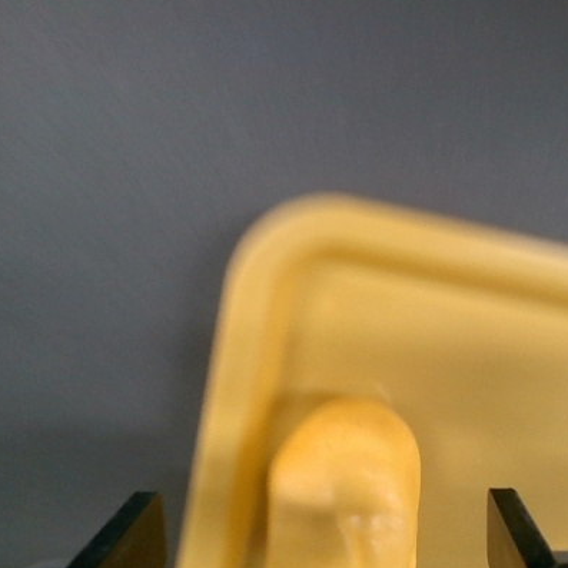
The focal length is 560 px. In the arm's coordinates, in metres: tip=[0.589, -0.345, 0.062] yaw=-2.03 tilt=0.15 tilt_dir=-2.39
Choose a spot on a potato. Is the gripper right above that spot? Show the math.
Potato: at (344, 520)
Spot straight below the gripper: (322, 496)
Gap right in the picture ≈ 0.006 m
Gap up in the picture ≈ -0.007 m
Picture right, in the arm's axes = (cos(yaw), sin(yaw)) = (cos(-2.03), sin(-2.03)) = (-0.443, -0.896)
Picture up, in the arm's axes = (-sin(yaw), cos(yaw)) = (0.896, -0.443)
Move = gap right × picture right + gap up × picture up = 0.006 × (-0.443, -0.896) + (-0.007) × (0.896, -0.443) = (-0.009, -0.002) m
New position = tip + move = (0.589, -0.345) + (-0.009, -0.002) = (0.580, -0.347) m
Distance to move = √((-0.009)² + (-0.002)²) = 0.009 m
Lined up (within 0.02 m)? 0.009 < 0.02, so yes
